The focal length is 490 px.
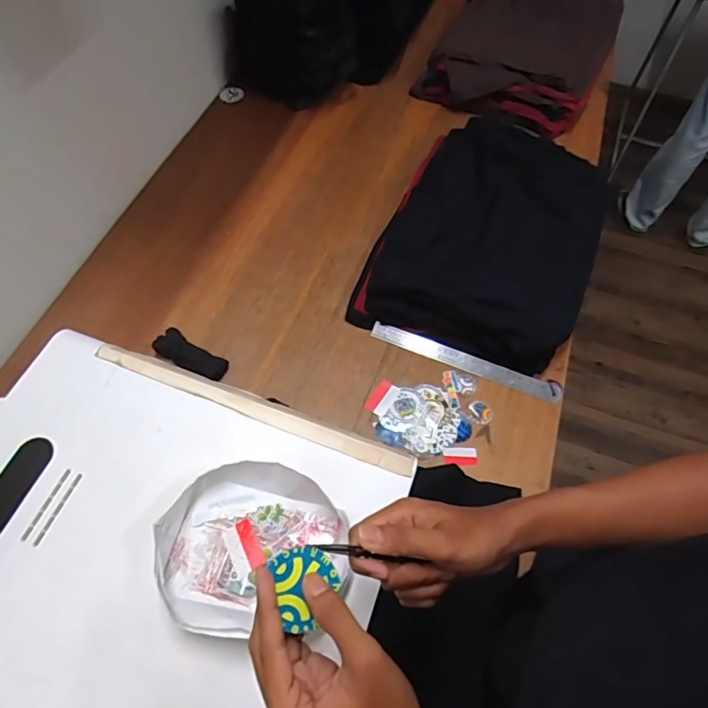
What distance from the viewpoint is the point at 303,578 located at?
340 mm

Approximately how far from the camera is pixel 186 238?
96.2 cm

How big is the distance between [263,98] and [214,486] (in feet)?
3.259

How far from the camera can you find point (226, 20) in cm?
112.7

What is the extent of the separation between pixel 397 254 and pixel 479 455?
0.363 metres

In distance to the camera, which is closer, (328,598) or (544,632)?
(328,598)

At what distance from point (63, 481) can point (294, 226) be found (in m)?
0.617

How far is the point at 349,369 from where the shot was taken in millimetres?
824

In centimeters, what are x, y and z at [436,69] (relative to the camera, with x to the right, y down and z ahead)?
(18.7, -64.5, 110.4)

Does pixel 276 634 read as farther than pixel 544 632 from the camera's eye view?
No

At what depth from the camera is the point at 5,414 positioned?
0.586 m

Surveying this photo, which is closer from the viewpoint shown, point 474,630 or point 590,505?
point 590,505

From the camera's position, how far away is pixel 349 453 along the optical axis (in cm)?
58.5

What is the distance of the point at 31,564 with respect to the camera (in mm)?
516

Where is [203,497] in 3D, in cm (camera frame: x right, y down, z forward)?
(-16.9, 16.0, 54.6)

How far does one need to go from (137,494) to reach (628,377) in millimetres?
1684

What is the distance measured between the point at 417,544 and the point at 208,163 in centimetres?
97.7

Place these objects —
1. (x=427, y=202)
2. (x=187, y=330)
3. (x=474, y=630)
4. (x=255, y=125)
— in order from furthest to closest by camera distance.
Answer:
(x=255, y=125)
(x=427, y=202)
(x=187, y=330)
(x=474, y=630)

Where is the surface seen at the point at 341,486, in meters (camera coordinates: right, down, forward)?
(-0.015, 0.159, 0.585)

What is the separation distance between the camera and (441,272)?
0.830m

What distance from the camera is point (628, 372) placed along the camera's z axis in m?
1.725

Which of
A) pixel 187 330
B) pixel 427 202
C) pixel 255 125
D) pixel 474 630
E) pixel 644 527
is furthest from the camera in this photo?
pixel 255 125

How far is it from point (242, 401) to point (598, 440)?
137.5cm
